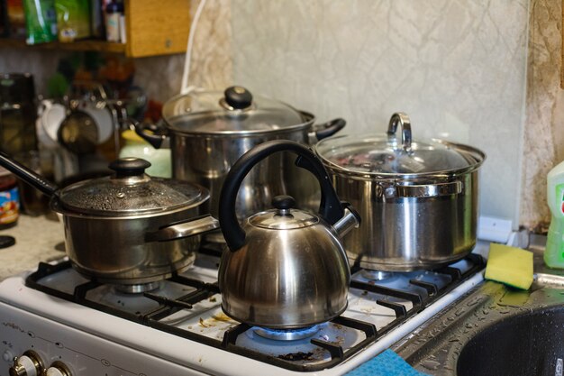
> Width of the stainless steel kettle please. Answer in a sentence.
I'd say 0.5 ft.
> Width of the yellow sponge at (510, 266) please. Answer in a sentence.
I'd say 0.2 ft.
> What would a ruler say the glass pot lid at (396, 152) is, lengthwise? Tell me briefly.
0.8 ft or so.
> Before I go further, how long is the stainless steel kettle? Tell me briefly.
Probably 0.8 ft.
